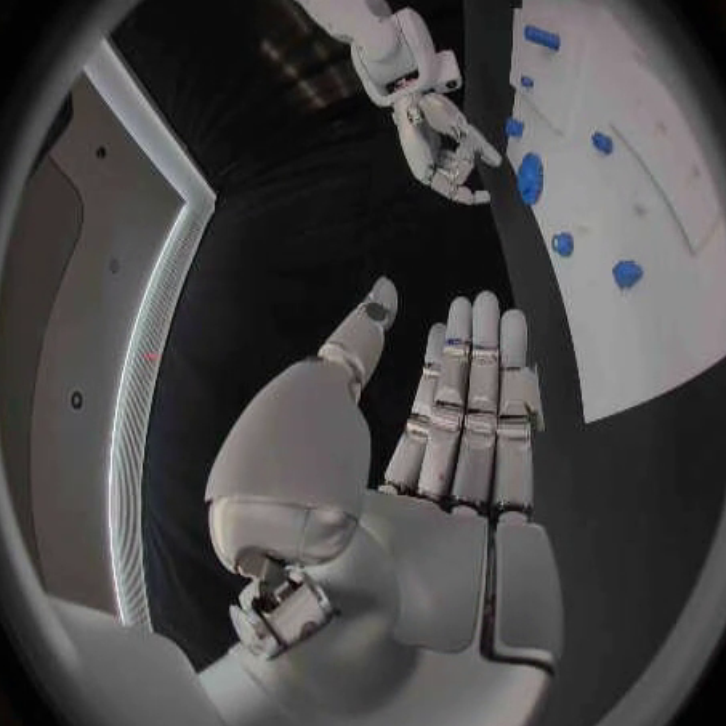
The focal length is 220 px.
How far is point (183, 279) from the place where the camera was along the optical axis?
1112 millimetres

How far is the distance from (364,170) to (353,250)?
45.4cm

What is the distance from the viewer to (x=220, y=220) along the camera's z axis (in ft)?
4.11

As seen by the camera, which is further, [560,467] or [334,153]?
[334,153]

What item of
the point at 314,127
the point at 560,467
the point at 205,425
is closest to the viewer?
the point at 560,467

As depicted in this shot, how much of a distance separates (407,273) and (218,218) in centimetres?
148.5

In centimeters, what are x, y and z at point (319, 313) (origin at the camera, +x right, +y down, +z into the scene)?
(-15.0, -13.8, 74.4)

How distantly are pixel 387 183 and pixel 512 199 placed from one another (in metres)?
0.66

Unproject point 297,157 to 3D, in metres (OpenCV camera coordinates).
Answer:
(-0.453, -1.103, 1.190)

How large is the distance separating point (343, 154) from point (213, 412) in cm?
124.8

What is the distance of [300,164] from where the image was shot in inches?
45.09

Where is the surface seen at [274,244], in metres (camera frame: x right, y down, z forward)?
(-0.425, -0.456, 0.946)

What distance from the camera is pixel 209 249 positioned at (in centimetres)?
117.1

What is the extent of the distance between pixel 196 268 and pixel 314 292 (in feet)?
3.43

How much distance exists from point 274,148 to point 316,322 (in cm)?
126.2

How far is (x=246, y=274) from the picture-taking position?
0.94 meters

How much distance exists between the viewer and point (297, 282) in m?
0.82

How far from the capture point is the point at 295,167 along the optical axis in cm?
114.7

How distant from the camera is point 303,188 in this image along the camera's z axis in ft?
3.39

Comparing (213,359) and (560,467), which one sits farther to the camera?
(213,359)

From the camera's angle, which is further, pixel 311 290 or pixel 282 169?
pixel 282 169

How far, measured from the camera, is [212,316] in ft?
3.07

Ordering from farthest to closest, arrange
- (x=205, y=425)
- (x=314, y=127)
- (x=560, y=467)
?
(x=314, y=127) > (x=205, y=425) > (x=560, y=467)
